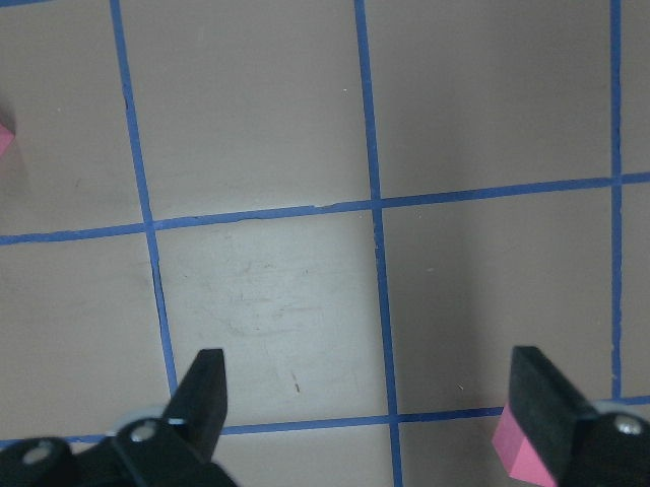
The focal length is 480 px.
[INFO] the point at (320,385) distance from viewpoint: 52 centimetres
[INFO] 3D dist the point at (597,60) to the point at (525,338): 29 centimetres
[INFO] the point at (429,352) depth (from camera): 51 centimetres
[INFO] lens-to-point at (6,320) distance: 52 centimetres
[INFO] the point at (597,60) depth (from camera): 46 centimetres
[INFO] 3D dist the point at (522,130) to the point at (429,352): 25 centimetres
